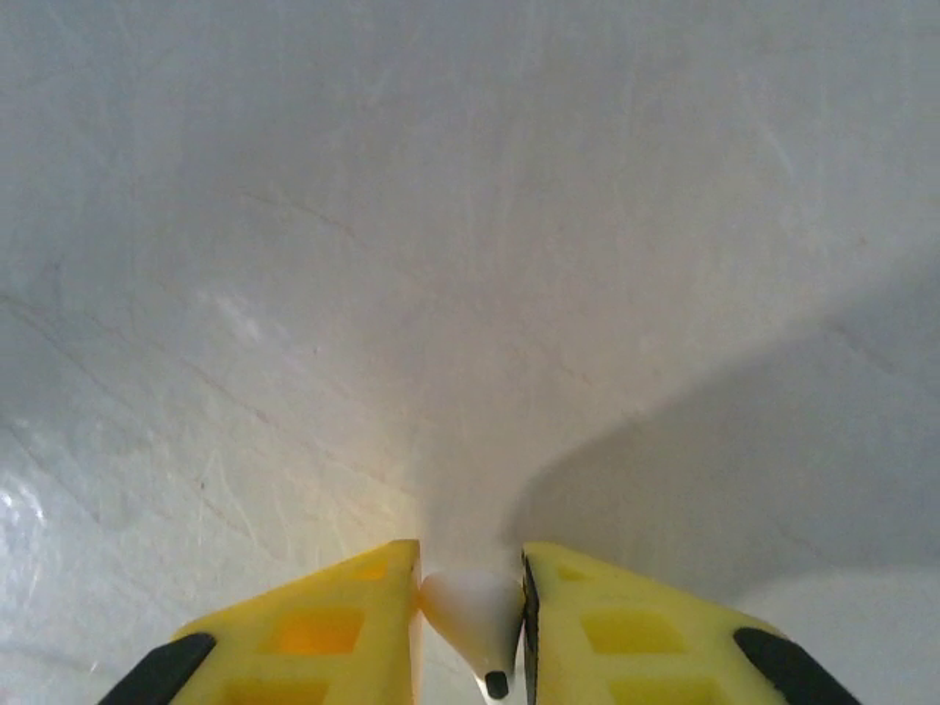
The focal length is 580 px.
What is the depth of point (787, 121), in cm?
6.8
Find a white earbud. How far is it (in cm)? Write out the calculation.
Location: (472, 608)
Opposite edges: (432, 626), (517, 640)
Size in the image = √((517 - 432)² + (640 - 626)²) = 86 px
Real size ≈ 1.3 cm
Depth = focal length × real size / size in the image = 580 × 1.3 / 86 = 8.8 cm
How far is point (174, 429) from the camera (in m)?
0.099
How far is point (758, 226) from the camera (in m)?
0.072
